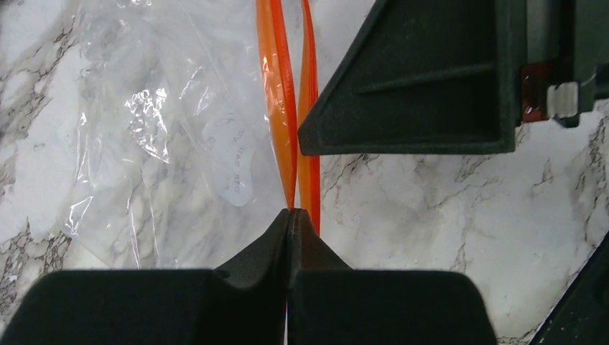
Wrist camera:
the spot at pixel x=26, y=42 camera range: 31.1 cm
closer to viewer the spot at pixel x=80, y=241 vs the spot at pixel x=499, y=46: The spot at pixel x=499, y=46
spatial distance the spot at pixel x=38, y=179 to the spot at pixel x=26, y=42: 13.9 cm
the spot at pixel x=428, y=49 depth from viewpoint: 9.8 cm
